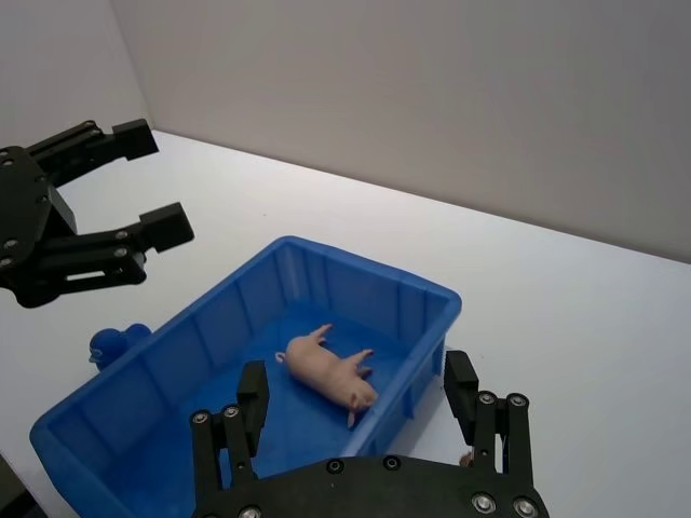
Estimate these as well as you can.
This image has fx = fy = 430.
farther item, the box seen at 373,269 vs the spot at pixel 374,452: the box seen at 373,269
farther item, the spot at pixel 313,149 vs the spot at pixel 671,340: the spot at pixel 313,149
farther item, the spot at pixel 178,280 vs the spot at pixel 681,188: the spot at pixel 178,280
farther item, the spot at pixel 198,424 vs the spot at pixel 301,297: the spot at pixel 301,297
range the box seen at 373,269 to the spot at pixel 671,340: 0.255 m
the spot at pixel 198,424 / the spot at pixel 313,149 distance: 0.553 m
